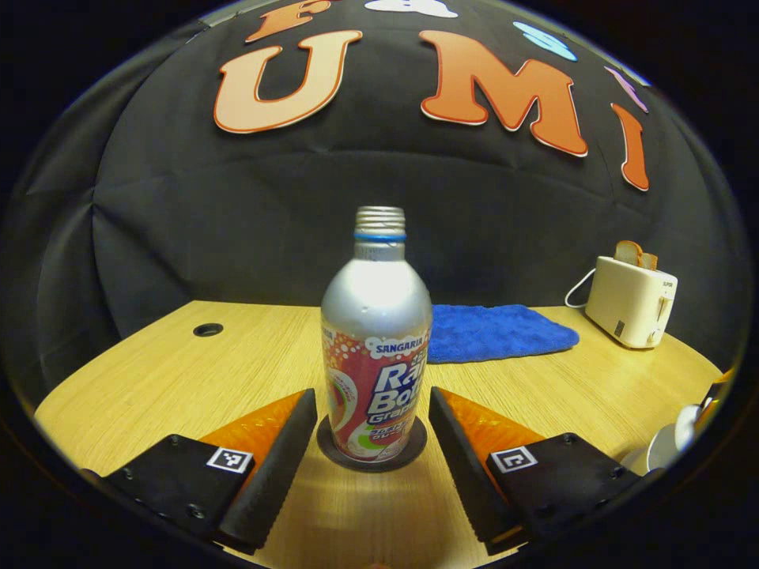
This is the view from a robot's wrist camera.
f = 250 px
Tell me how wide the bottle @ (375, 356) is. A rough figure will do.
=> ~5 cm.
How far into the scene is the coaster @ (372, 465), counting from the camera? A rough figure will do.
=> ~15 cm.
